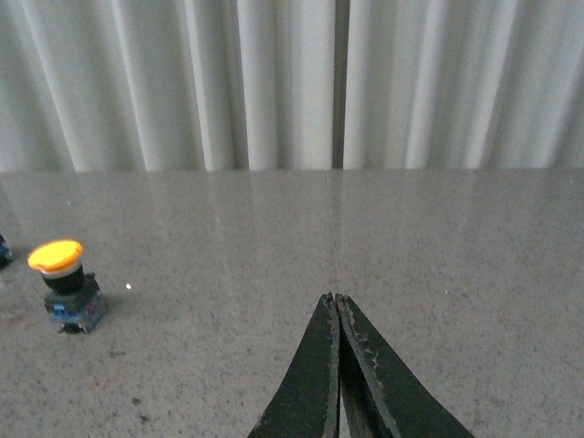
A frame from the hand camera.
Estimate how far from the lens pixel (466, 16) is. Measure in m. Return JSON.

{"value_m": 0.583}

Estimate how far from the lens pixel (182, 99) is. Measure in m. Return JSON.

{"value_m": 0.678}

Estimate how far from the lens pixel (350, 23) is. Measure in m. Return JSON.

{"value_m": 0.571}

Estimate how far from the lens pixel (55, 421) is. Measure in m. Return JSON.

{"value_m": 0.249}

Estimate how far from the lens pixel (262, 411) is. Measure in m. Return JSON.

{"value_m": 0.253}

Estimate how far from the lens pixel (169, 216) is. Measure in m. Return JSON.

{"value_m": 0.522}

